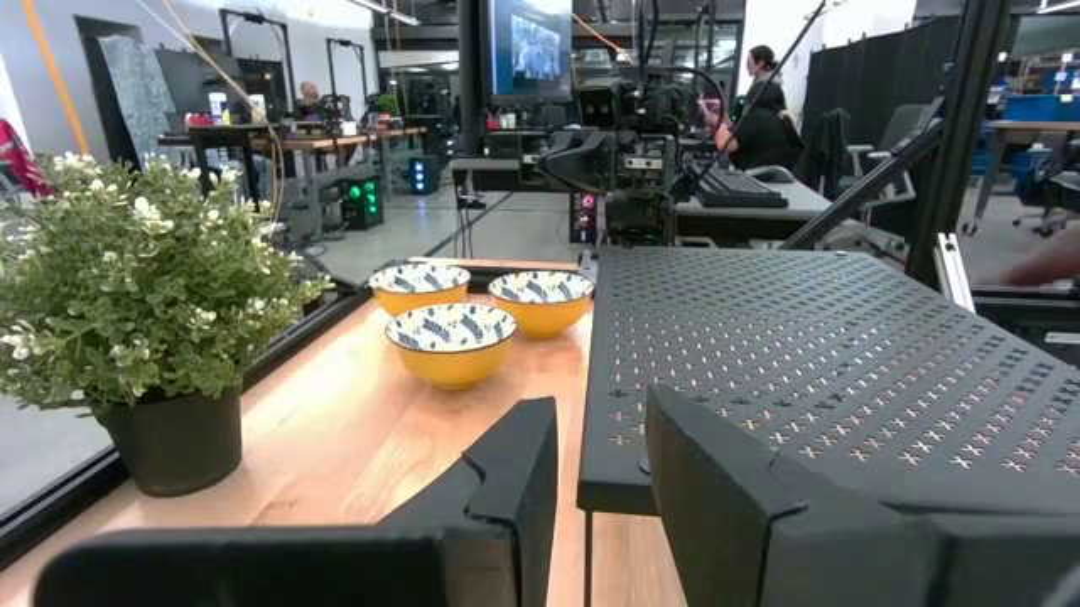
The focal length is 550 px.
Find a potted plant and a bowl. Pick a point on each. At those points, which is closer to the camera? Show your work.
Potted plant: pixel (152, 294), depth ~ 28.8 cm
Bowl: pixel (448, 327), depth ~ 55.5 cm
Depths: 28.8 < 55.5
Closer to the camera: potted plant
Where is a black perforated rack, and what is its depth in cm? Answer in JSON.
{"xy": [917, 403], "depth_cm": 22.4}
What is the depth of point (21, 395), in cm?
29.1
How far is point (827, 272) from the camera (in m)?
0.398
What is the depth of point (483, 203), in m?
1.165
